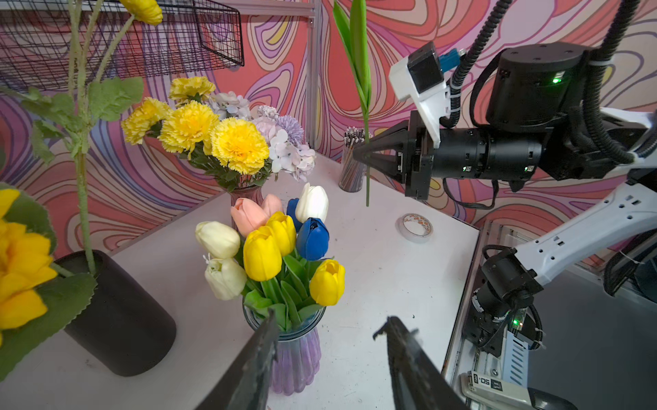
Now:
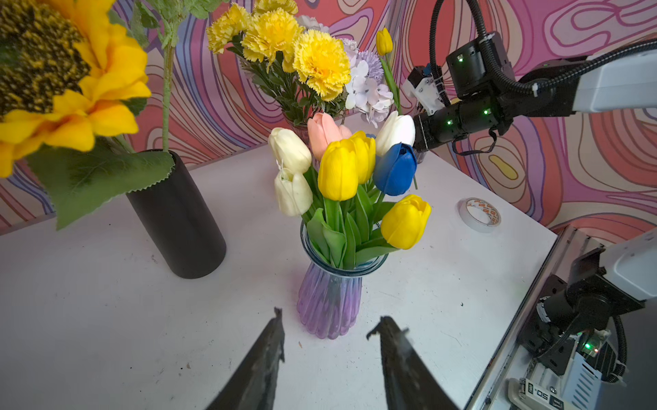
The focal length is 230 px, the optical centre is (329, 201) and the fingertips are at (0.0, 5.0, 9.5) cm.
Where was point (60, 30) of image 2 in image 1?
out of view
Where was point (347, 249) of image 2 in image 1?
[289, 310]
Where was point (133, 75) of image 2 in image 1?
[37, 264]
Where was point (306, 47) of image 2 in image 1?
[222, 135]
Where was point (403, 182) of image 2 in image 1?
[319, 249]
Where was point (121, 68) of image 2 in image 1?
[23, 261]
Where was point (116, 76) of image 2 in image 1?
[18, 275]
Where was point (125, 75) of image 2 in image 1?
[28, 267]
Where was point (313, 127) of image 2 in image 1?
[235, 214]
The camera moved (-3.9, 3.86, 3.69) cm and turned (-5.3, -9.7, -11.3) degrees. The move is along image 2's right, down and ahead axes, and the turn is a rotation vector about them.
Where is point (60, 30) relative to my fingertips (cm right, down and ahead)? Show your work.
In image 1: out of view, so can't triangulate
Depth by eye ≈ 9.2 cm
Right of the camera ≈ -10.8 cm
Down from the camera ≈ -6.4 cm
Offset = (right, down, depth) - fingertips = (-10.8, -6.4, 9.2) - (0.0, 5.0, 9.5) = (-10.8, -11.4, -0.3) cm
Would closing now pinch that exact spot? no
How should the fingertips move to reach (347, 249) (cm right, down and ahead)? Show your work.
In image 1: (289, 310)
Lens distortion: small
Corrected for the turn = (289, 310) rotated by (5.3, 9.7, 11.3) degrees = (312, 278)
Disparity in x = 312 - 347 = -35 px
Pixels from centre = 312 - 329 = -17 px
Depth = (focal length × move right - pixels from centre × move ahead) / disparity = (230 × (-3.9) - (-17) × 3.69) / (-35) = (-897 - (-62.73)) / (-35) = -834.27 / (-35) = 23.8 cm
Right of the camera ≈ 1.8 cm
Down from the camera ≈ 4.7 cm
Offset = (right, down, depth) - fingertips = (1.8, 4.7, 23.8) - (0.0, 5.0, 9.5) = (1.8, -0.3, 14.3) cm
Would closing now pinch that exact spot? no
